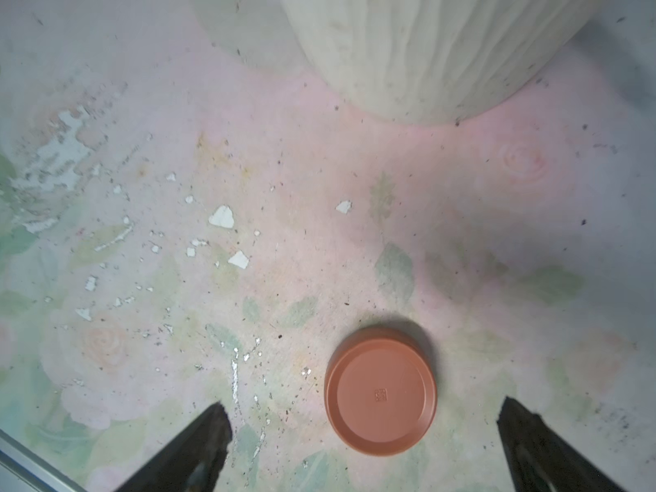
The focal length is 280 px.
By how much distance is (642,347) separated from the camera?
17.9 centimetres

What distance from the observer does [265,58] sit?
0.24m

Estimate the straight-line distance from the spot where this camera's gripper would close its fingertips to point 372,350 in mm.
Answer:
108

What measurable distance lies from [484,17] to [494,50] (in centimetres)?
2.4

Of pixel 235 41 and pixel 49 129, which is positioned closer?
pixel 235 41

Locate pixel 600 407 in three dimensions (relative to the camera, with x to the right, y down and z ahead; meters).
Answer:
(0.206, 0.113, 0.184)

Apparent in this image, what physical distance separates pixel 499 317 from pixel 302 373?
0.526ft

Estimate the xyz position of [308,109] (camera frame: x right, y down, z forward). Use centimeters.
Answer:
(-1.4, -10.3, 23.0)

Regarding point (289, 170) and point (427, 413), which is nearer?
point (427, 413)

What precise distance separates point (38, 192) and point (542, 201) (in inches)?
16.42

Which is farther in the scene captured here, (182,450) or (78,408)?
(78,408)

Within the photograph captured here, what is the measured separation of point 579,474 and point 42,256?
1.208 ft

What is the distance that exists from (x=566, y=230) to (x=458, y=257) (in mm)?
82

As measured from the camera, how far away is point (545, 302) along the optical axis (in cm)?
19.3

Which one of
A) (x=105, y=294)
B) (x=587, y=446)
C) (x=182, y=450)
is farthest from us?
(x=105, y=294)

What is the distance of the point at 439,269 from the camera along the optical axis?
208 millimetres

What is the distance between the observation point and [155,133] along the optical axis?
0.825ft

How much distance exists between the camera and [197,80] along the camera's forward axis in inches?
9.72

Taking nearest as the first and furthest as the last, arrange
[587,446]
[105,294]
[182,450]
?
1. [182,450]
2. [587,446]
3. [105,294]

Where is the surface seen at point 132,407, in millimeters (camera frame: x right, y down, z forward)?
(-162, 127, 247)

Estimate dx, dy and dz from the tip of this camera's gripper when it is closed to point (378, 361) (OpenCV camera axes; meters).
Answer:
(0.027, 0.025, 0.103)

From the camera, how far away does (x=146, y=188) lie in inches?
9.88

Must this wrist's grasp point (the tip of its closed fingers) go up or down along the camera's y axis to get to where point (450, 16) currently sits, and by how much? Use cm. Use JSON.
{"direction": "up", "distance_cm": 14.7}

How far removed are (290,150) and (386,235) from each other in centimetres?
10.1

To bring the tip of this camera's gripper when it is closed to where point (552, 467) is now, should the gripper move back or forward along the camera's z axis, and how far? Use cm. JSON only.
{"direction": "back", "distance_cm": 3.3}

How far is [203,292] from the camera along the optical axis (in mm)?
240

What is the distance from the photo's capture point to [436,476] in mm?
204
